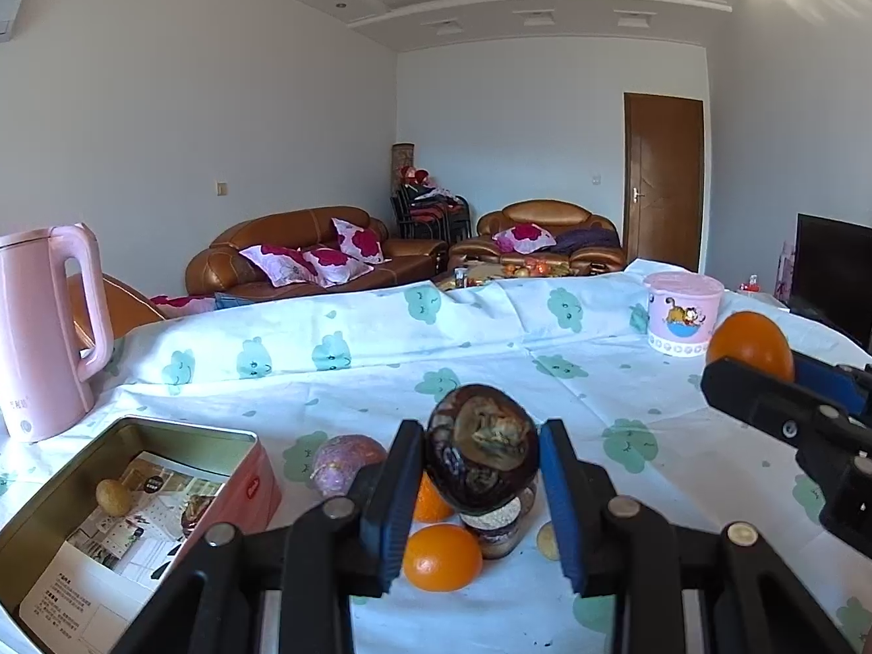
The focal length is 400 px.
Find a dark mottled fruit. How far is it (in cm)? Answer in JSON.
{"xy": [480, 453], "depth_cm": 11.0}
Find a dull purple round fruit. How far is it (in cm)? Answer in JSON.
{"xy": [341, 456], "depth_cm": 21.3}
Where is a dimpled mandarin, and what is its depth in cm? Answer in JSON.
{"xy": [747, 337], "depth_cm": 12.0}
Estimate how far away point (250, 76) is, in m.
2.22
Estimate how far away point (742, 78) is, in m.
2.45
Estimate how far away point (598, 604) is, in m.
0.16
